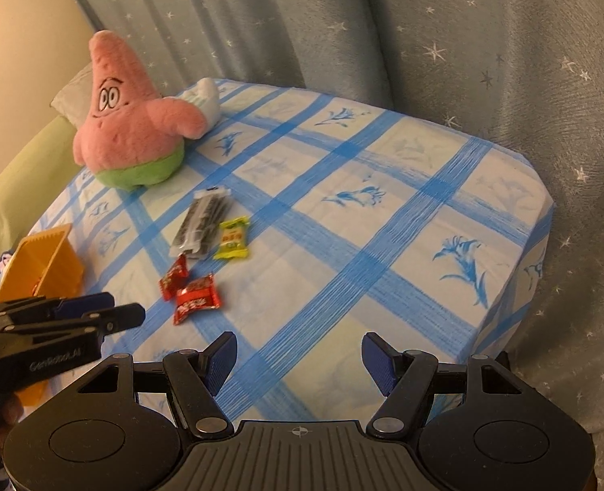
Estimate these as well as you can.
From the camera's point of view, which is nearer: the spot at (448, 75) or the spot at (413, 115)?

The spot at (448, 75)

From this vantage point, how far off is the spot at (207, 402)? A rough figure will do.

6 centimetres

The spot at (543, 352) and the spot at (525, 122): which is further from the camera?

The spot at (543, 352)

Is the spot at (506, 80) further away from the camera than the spot at (180, 168)? Write 1 for yes and 0 for no.

0

I want to know how far the spot at (207, 402) is from the spot at (448, 75). A rough figure will do.

44 centimetres

Measure how far the spot at (506, 80) and the spot at (543, 352) are from each other. A rough figure will do.

62 centimetres

